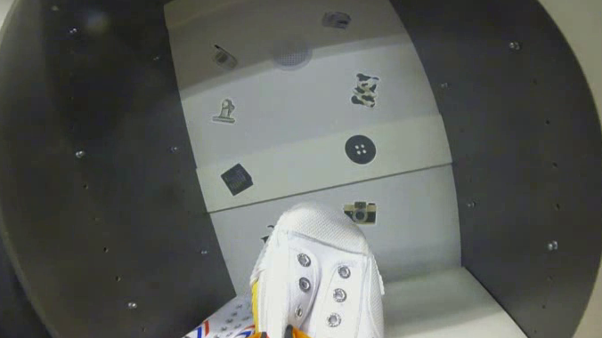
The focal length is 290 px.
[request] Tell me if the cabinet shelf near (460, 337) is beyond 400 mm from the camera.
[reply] no
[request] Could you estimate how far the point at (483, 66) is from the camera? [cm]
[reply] about 19.6 cm
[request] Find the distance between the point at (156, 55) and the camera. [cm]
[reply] about 34.2 cm
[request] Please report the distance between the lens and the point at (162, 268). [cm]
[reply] about 24.4 cm
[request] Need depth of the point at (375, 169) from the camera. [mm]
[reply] about 347 mm
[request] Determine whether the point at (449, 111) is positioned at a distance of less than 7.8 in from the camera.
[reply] no
